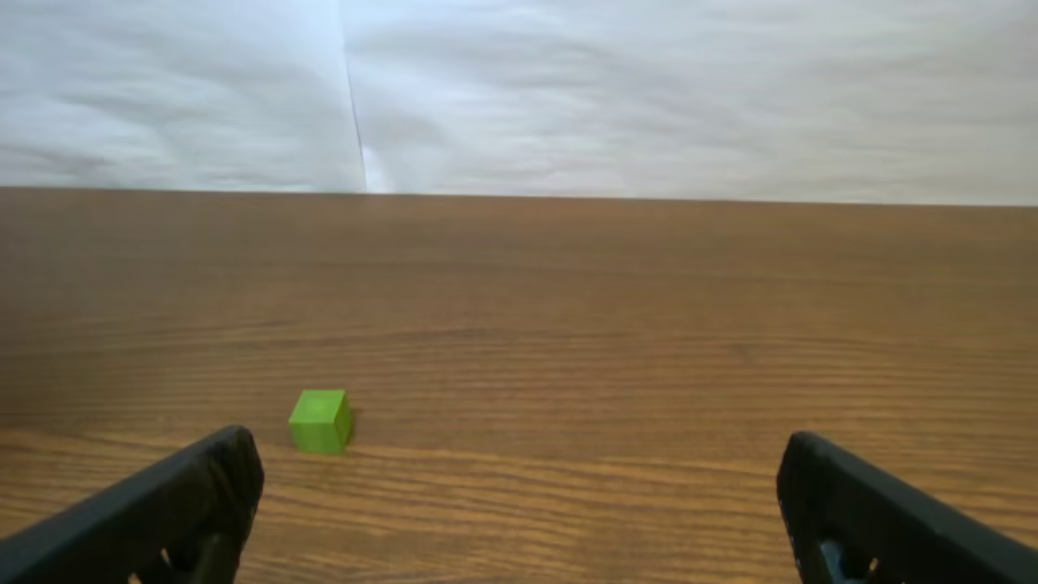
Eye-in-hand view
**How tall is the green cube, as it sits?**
2.4 cm

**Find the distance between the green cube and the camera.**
30.6 cm

